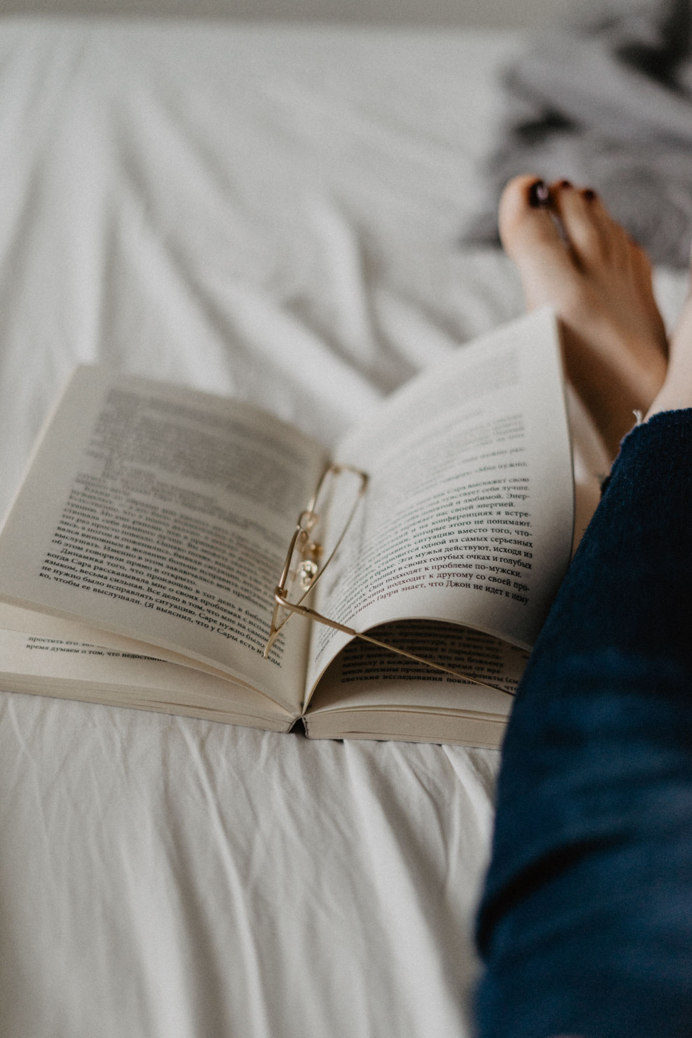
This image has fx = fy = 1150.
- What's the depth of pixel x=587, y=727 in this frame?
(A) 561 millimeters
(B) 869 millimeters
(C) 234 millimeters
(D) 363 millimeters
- D
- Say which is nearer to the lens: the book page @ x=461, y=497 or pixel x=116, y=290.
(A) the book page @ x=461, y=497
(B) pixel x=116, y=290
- A
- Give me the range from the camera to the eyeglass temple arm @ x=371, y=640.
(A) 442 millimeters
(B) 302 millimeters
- A
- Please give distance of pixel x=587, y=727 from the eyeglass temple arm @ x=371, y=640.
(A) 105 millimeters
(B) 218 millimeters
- A
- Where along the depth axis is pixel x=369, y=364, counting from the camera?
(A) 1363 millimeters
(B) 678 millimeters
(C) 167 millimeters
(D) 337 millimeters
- B
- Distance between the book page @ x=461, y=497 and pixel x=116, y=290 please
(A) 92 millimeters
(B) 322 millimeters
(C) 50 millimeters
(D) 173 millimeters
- B
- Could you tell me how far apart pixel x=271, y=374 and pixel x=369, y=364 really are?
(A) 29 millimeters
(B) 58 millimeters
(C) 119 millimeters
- B
